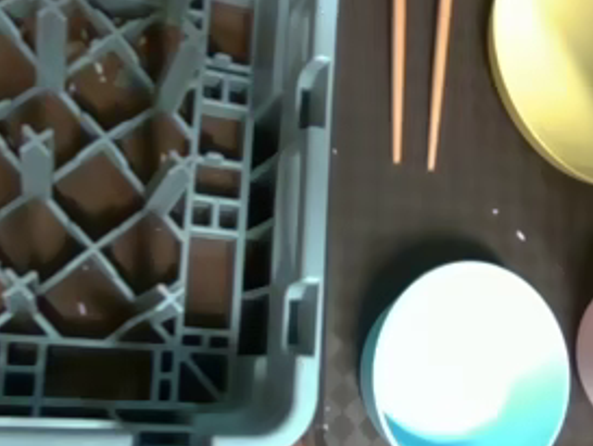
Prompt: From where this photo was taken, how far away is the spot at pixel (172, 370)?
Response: 341 millimeters

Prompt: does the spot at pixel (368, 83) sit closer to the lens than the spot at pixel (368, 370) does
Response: no

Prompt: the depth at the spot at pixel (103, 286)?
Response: 343 millimeters

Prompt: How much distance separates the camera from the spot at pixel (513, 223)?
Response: 436 millimeters

